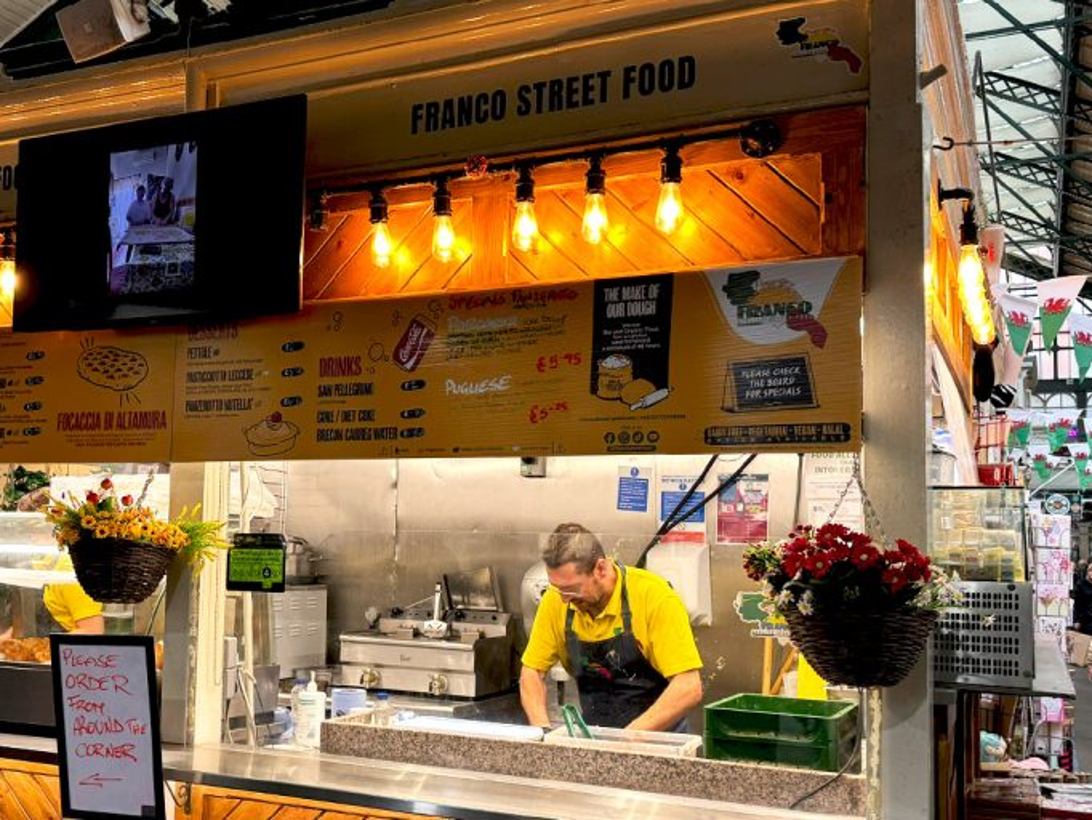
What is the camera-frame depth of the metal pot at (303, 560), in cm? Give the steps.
Edges: (303, 537), (303, 585)
Real span across the view ≈ 24.6 cm
Span in pixels = 585 - 537 = 48 px
Focal length ≈ 1260 px
Distance from the camera = focal length × real span / span in pixels = 1260 × 24.6 / 48 = 645.8 cm
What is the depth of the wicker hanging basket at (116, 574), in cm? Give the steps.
Edges: (68, 547), (176, 557)
Real span across the view ≈ 37.5 cm
Span in pixels = √((176 - 68)² + (557 - 547)²) = 108 px
Distance from the camera = focal length × real span / span in pixels = 1260 × 37.5 / 108 = 437.5 cm
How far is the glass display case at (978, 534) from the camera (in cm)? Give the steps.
Edges: (928, 536), (1029, 536)
Real span across the view ≈ 30.6 cm
Span in pixels = 1029 - 928 = 101 px
Distance from the camera = focal length × real span / span in pixels = 1260 × 30.6 / 101 = 381.7 cm
